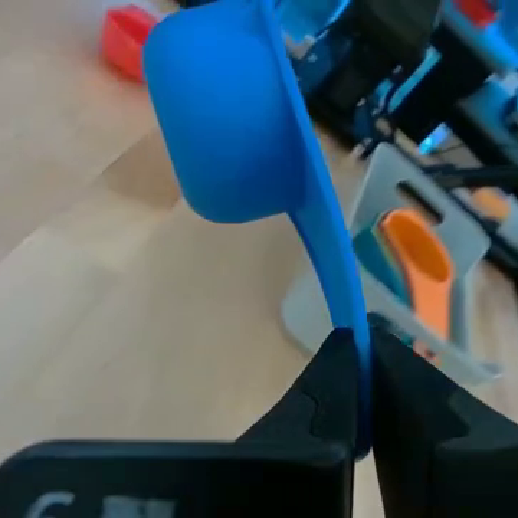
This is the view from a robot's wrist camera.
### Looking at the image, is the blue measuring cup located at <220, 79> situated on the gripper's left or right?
Left

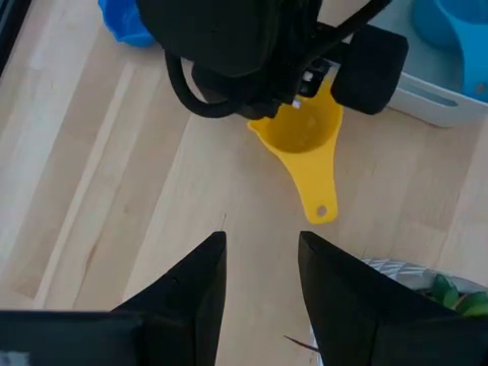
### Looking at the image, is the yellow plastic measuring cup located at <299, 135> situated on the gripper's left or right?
Right

